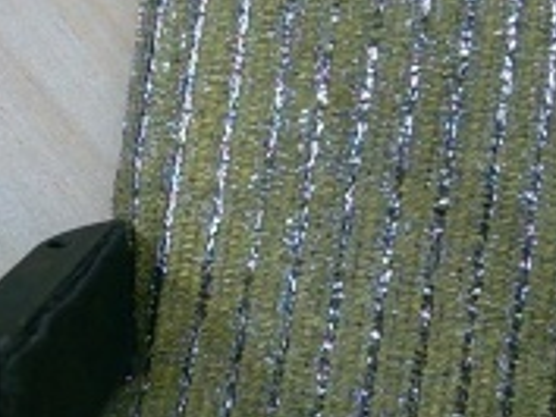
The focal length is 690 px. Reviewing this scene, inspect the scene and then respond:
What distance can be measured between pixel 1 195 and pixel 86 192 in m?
0.014

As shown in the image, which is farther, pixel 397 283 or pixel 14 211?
pixel 14 211

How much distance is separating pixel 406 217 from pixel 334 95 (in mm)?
19

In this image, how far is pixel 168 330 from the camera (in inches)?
3.68

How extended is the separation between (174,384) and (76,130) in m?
0.049

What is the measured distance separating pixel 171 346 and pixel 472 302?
0.041 meters

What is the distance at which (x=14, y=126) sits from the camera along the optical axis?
118 mm

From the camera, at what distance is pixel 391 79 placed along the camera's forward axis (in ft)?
0.300

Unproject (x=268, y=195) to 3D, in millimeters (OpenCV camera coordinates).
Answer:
(-1, -2, 92)

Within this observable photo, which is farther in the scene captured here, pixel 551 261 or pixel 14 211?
pixel 14 211

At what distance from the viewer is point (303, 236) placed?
91 mm

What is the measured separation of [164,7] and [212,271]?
0.041 metres

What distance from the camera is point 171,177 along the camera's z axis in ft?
0.310

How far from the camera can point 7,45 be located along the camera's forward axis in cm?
12.0

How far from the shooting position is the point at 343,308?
8.9cm

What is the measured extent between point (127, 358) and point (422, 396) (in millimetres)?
39

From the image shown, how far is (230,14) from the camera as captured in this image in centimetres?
9.5

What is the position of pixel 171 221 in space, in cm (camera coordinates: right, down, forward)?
(-1.4, 0.2, 9.4)

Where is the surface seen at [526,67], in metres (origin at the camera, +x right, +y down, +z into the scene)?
(0.033, -0.019, 0.089)

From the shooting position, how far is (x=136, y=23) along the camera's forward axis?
118 mm
